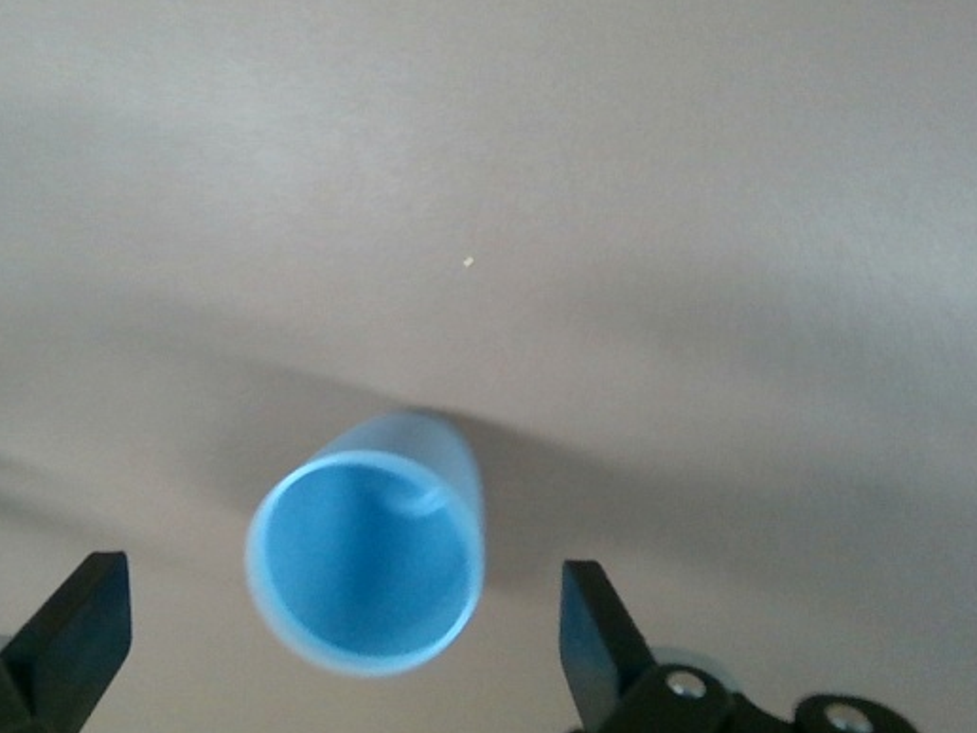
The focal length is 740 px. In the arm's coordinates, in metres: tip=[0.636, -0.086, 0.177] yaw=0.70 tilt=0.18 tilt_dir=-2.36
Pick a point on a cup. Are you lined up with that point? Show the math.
Cup: at (370, 565)
Spot straight below the gripper: (432, 431)
Error right in the image ~ -0.025 m
Error up in the image ~ -0.055 m
Image right, in the arm's axes = (cos(yaw), sin(yaw)) = (cos(0.70), sin(0.70)) = (0.765, 0.644)
Image up, in the arm's axes = (-sin(yaw), cos(yaw)) = (-0.644, 0.765)
Move = error right * image right + error up * image up = -0.025 * (0.765, 0.644) + (-0.055) * (-0.644, 0.765) = (0.016, -0.058) m
Goal = tip + move = (0.636, -0.086) + (0.016, -0.058) = (0.652, -0.144) m
Length of the move = sqrt(0.016**2 + (-0.058)**2) = 0.060 m
Lined up (within 0.02 m)? 0.060 >= 0.02, so no
